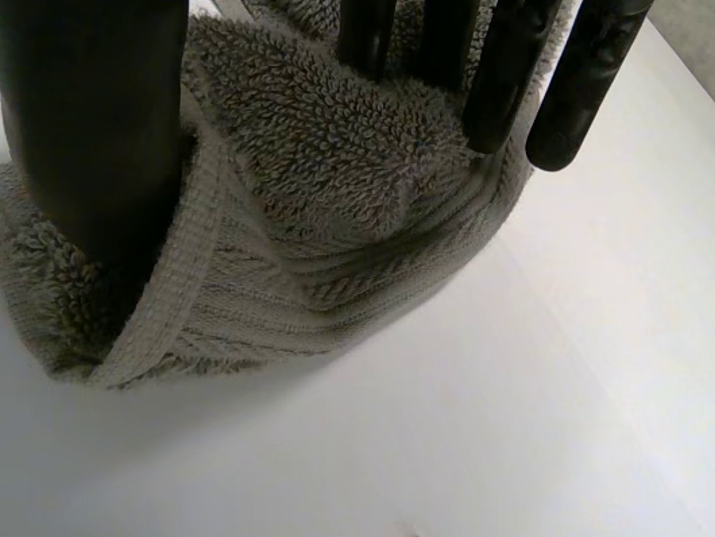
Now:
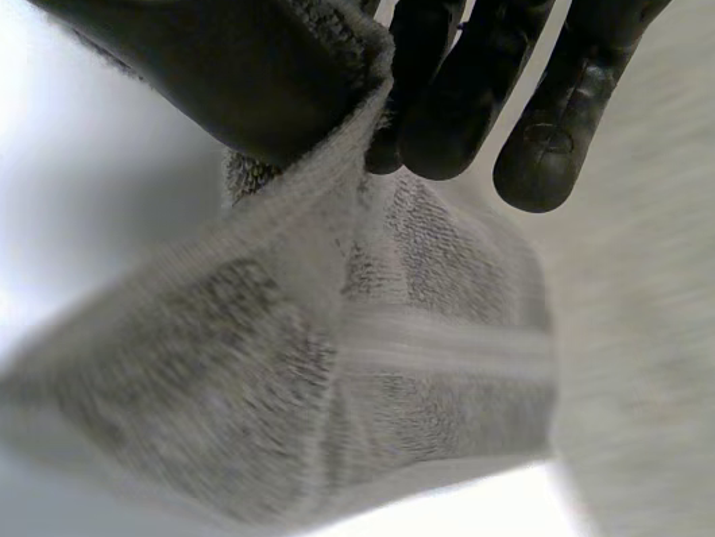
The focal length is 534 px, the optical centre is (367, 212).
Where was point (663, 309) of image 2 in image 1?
out of view
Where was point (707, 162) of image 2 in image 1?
out of view
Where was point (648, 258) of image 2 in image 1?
out of view
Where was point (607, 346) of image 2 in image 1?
out of view
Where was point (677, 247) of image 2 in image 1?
out of view
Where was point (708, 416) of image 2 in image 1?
out of view
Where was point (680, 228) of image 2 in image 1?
out of view
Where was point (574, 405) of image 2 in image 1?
out of view
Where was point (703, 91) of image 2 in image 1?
out of view
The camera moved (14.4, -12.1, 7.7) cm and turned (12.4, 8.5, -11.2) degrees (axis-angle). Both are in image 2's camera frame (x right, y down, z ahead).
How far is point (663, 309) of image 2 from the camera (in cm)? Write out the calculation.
In image 1: out of view, so can't triangulate
Depth by eye ≈ 51.7 cm
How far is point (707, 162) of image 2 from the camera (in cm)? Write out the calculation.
In image 1: out of view, so can't triangulate
Depth by eye ≈ 49.6 cm
